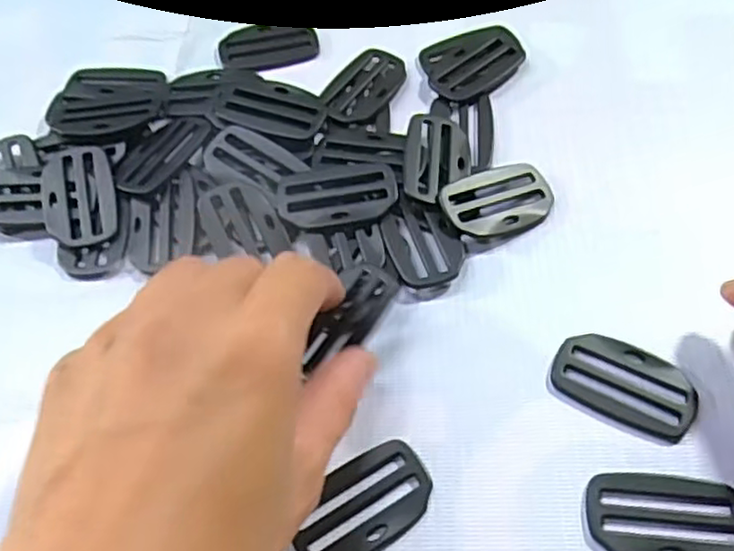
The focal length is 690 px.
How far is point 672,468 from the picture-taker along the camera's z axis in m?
0.217

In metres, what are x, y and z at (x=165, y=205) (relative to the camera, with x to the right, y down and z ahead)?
(-0.081, -0.028, 0.274)

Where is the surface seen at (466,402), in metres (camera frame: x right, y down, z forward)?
(0.033, 0.043, 0.231)

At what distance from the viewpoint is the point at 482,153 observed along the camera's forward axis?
0.941 ft

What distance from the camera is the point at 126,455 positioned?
0.482ft

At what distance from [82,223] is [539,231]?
0.179m

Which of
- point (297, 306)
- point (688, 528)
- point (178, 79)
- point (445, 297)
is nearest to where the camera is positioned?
point (297, 306)

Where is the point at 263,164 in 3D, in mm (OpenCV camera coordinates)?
(-42, -45, 279)

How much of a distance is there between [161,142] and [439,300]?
0.444 feet

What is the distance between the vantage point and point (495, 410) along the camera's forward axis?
22.9cm

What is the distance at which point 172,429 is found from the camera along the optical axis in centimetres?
14.8

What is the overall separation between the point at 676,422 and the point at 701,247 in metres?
0.074

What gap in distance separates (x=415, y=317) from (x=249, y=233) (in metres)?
0.072

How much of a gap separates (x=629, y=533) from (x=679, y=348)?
68 millimetres

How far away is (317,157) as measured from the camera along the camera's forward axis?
284mm

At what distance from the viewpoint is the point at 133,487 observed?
14.4 cm

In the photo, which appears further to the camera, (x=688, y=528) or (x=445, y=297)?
(x=445, y=297)

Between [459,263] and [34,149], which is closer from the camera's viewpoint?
[459,263]

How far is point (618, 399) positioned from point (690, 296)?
51mm

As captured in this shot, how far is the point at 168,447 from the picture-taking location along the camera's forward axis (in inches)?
5.77

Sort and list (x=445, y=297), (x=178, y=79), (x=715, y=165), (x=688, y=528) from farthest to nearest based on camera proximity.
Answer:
(x=178, y=79)
(x=715, y=165)
(x=445, y=297)
(x=688, y=528)

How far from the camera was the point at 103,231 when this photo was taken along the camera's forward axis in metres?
0.269
